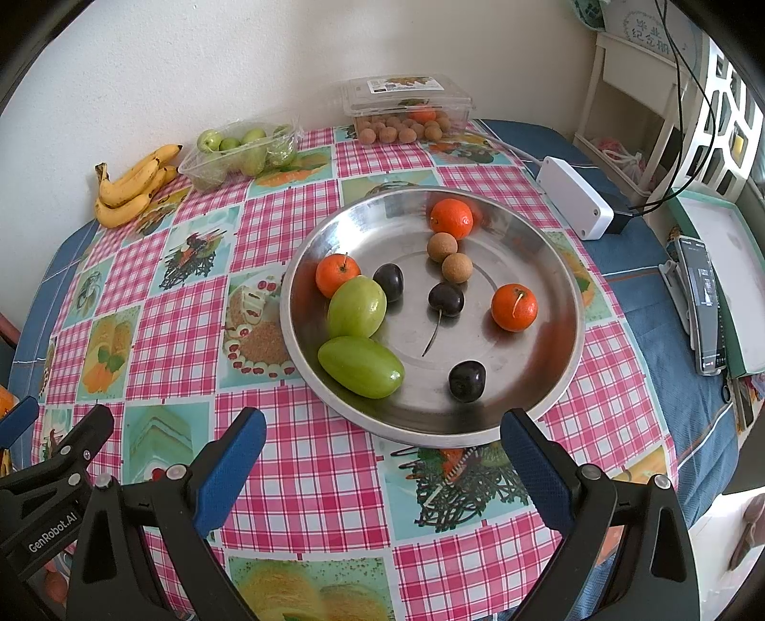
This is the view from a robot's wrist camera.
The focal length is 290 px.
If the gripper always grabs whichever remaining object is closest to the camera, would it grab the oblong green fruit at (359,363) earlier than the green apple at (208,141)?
yes

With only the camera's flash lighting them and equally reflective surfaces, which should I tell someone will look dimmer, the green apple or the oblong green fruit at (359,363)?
the green apple

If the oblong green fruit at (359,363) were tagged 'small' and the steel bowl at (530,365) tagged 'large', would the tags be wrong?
no

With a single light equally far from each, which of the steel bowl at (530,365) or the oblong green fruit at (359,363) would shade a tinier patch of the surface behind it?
the oblong green fruit

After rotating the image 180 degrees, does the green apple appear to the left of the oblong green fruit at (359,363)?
no

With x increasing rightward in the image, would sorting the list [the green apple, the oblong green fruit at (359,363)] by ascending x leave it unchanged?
yes

